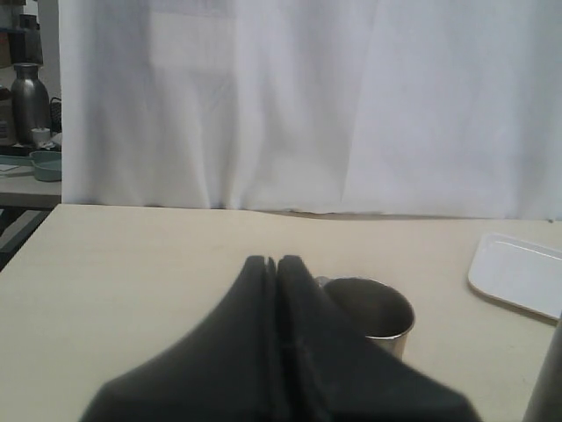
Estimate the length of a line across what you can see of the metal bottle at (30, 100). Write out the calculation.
Real size ~ 15.4 cm
Edge pixels: (27, 63), (33, 127)
Size in the image = sqrt((33 - 27)**2 + (127 - 63)**2) = 64 px
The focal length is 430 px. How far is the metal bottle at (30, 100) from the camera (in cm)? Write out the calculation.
Distance = focal length * real size / size in the image = 430 * 15.4 / 64 = 103.5 cm
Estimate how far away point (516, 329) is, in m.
0.489
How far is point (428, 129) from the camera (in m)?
0.693
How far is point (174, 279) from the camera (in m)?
0.528
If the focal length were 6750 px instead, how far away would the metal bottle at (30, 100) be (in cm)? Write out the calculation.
Distance = focal length * real size / size in the image = 6750 * 15.4 / 64 = 1624.2 cm
